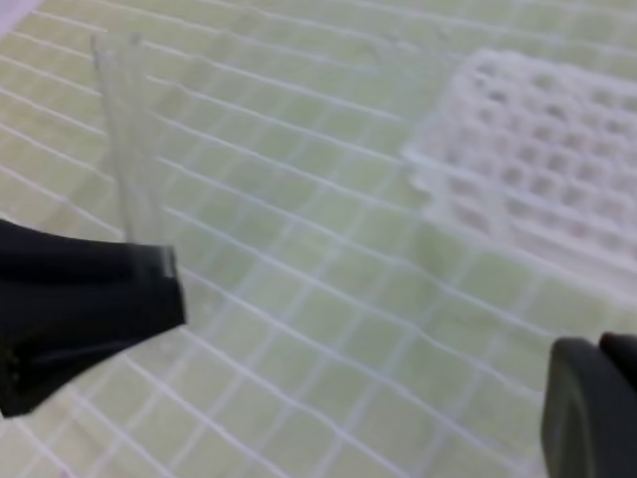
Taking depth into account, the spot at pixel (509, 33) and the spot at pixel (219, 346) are 0.349 m apart.
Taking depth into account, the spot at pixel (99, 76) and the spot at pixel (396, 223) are 0.414 m apart.
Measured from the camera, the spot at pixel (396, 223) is 0.516 m away.
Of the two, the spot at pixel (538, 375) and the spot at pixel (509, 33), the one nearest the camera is the spot at pixel (538, 375).
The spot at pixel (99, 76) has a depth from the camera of 0.767 m.
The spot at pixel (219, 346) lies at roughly 0.501 m from the camera.
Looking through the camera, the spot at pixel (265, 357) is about 0.483 m away.
